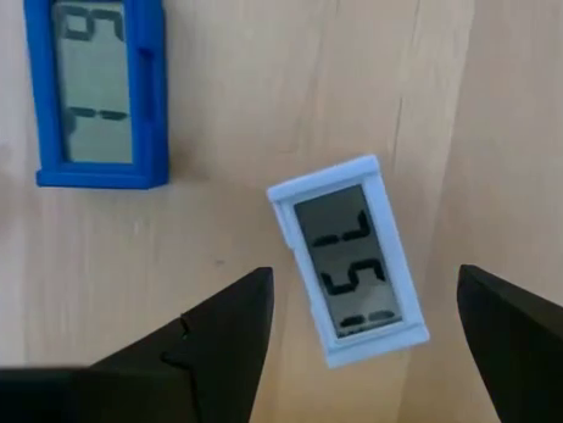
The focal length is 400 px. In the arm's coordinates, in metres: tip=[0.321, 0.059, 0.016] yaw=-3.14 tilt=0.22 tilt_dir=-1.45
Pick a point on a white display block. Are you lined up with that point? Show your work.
White display block: at (352, 263)
Spot straight below the gripper: (366, 268)
Gap right in the image ≈ -0.005 m
Gap up in the image ≈ 0.001 m
Image right, in the arm's axes = (cos(yaw), sin(yaw)) = (cos(-3.14), sin(-3.14)) = (-1.000, -0.002)
Image up, in the arm's axes = (-sin(yaw), cos(yaw)) = (0.002, -1.000)
Move = gap right · image right + gap up · image up = -0.005 · (-1.000, -0.002) + 0.001 · (0.002, -1.000) = (0.005, -0.001) m
New position = tip + move = (0.321, 0.059) + (0.005, -0.001) = (0.326, 0.058) m
Distance to move = √(0.005² + (-0.001)²) = 0.005 m
Lined up (within 0.02 m)? 0.005 < 0.02, so yes
